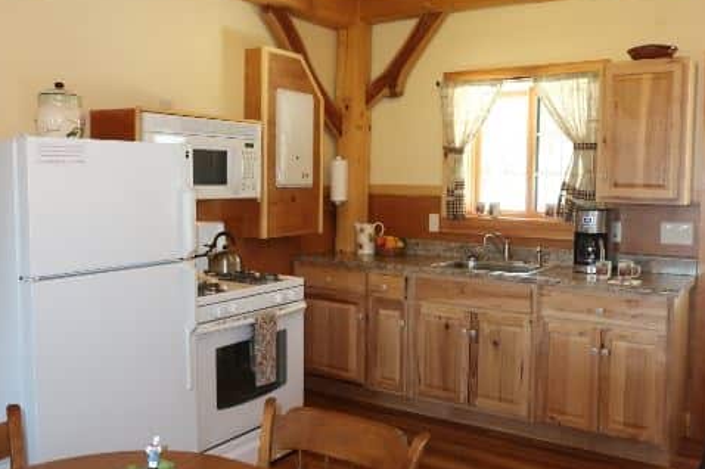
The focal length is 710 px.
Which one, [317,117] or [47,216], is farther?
[317,117]

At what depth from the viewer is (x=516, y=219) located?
4612 millimetres

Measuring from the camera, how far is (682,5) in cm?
404

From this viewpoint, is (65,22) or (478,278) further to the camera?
(478,278)

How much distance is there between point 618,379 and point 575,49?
2.00m

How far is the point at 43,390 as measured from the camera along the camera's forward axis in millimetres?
2447

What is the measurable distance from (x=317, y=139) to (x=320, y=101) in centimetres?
25

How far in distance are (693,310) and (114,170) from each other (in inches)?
125

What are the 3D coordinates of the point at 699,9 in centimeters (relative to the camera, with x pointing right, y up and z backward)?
(193, 125, -399)

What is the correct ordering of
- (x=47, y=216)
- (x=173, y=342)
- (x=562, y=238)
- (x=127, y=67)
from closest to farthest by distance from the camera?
1. (x=47, y=216)
2. (x=173, y=342)
3. (x=127, y=67)
4. (x=562, y=238)

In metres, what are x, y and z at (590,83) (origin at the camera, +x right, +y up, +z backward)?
(1.42, 0.90, -4.27)

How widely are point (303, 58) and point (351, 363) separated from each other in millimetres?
1958

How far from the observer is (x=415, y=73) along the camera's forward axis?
16.4 ft

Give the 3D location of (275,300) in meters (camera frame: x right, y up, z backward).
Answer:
(-0.39, -0.33, -3.60)

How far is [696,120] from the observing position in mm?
3967

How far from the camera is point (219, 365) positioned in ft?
10.8

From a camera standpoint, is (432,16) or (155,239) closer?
(155,239)

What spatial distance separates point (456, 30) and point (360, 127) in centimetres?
93

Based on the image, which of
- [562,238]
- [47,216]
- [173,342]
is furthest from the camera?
[562,238]

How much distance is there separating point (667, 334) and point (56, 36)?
10.6 feet

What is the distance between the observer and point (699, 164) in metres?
3.98

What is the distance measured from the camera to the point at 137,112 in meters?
3.29

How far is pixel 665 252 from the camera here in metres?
4.11
